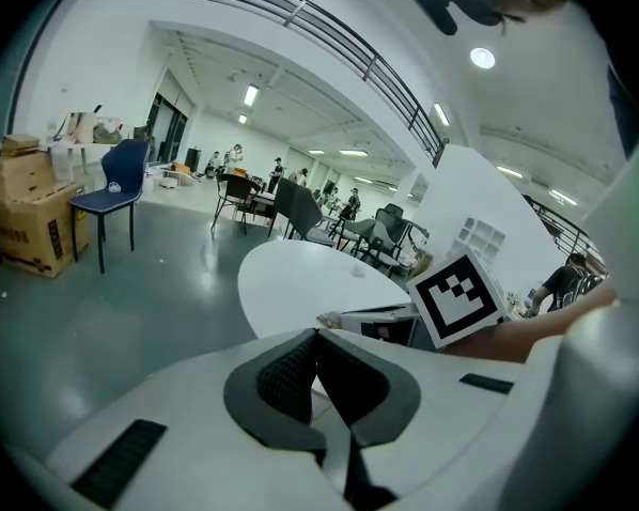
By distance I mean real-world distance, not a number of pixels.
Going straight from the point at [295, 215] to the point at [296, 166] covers 5.12 m.
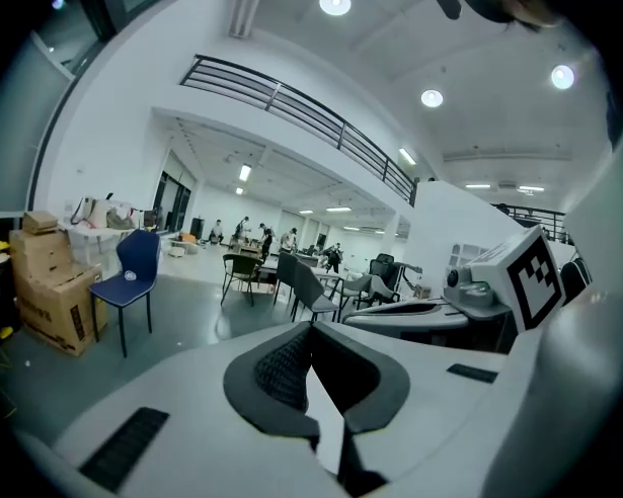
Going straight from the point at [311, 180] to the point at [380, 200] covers 1.90 m.
